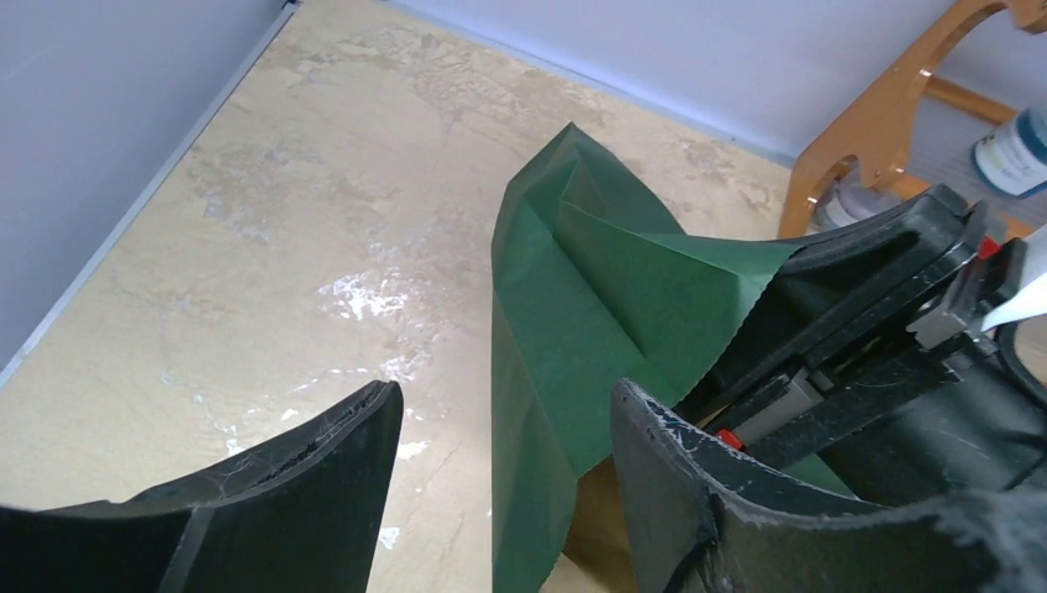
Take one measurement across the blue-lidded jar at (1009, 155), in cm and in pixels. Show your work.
Real size ≈ 6.0 cm
Opposite edges: (1009, 121), (1009, 194)
Size in pixels = 194 - 121 = 73 px
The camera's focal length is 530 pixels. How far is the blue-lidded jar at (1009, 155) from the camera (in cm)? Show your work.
Distance = focal length × real size / size in pixels = 530 × 6.0 / 73 = 43.6 cm
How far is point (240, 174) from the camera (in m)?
0.524
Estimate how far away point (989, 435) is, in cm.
13.6
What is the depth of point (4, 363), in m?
0.434
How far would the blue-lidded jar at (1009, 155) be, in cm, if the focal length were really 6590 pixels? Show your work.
Distance = focal length × real size / size in pixels = 6590 × 6.0 / 73 = 541.6 cm
